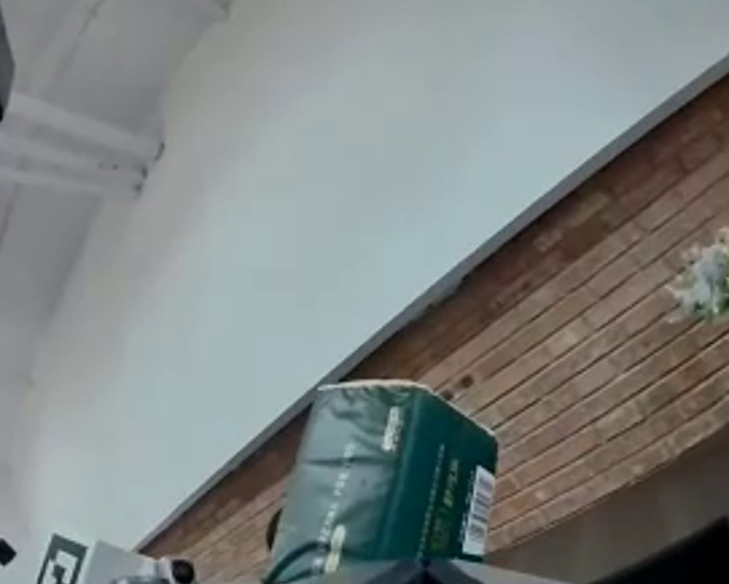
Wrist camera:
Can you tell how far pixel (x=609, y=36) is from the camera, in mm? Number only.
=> 814
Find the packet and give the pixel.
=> (x=402, y=469)
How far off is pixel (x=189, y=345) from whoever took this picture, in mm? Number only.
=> 1478
